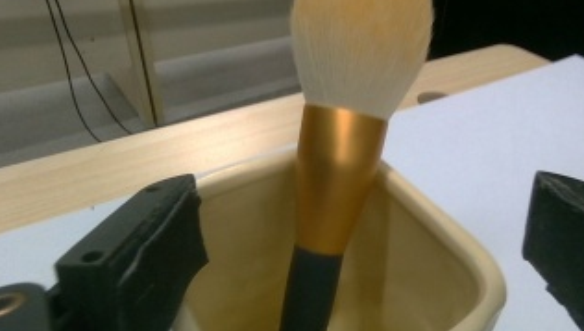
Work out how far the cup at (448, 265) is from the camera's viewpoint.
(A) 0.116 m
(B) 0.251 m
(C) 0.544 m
(A)
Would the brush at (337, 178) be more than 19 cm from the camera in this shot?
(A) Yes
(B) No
(B)
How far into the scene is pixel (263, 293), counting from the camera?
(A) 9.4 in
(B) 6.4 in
(B)
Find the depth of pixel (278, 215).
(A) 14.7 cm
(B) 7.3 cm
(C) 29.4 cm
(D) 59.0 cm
(A)
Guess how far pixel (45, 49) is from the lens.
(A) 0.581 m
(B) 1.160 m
(B)
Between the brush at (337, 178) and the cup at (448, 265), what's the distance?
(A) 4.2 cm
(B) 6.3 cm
(A)
